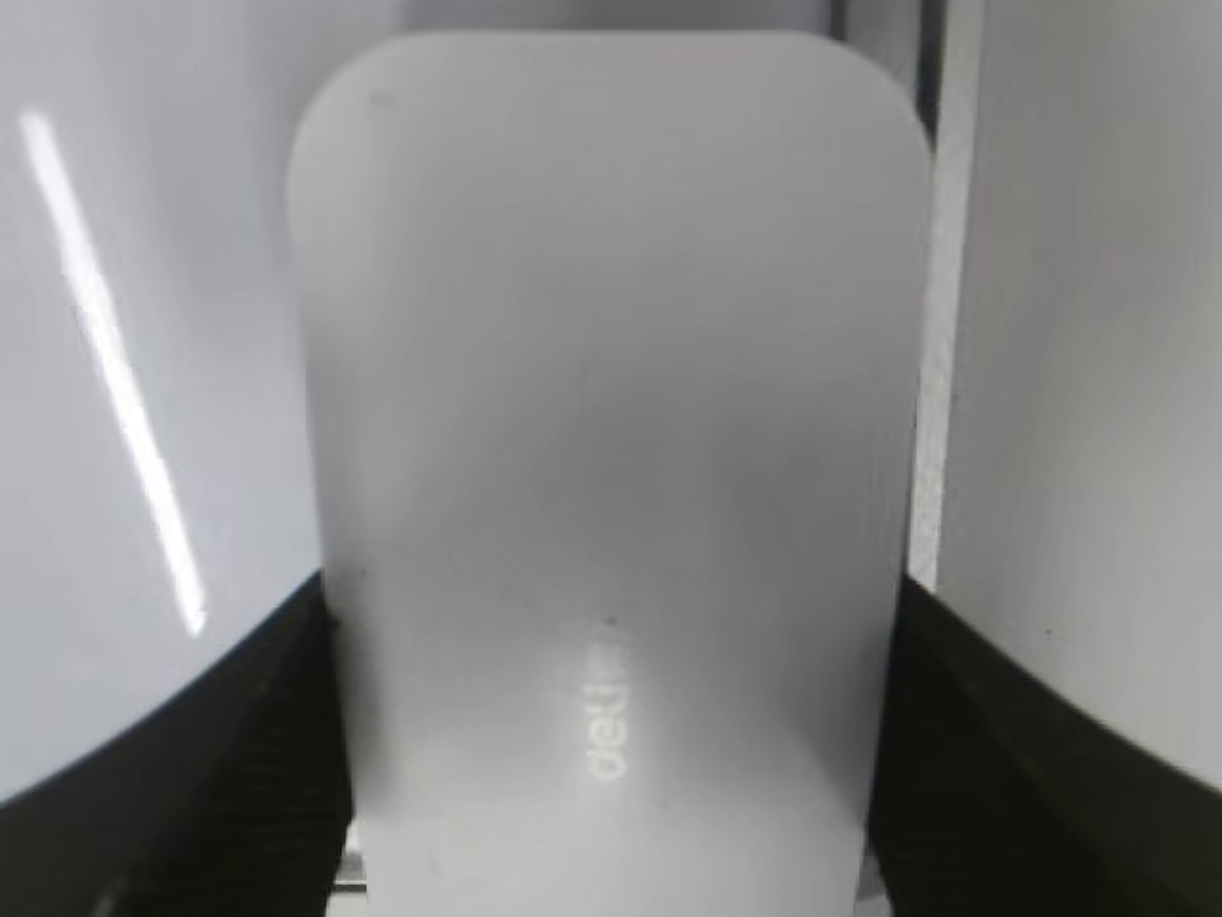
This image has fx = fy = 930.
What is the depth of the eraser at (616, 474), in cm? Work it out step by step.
Actual span ≈ 6.0 cm
Opposite edges: (316, 474), (907, 474)
Span in pixels = 907 - 316 = 591 px
Distance from the camera = focal length · actual span / span in pixels = 930 · 6.0 / 591 = 9.4 cm
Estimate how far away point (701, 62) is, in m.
0.082
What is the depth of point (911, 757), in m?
0.094
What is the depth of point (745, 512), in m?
0.095
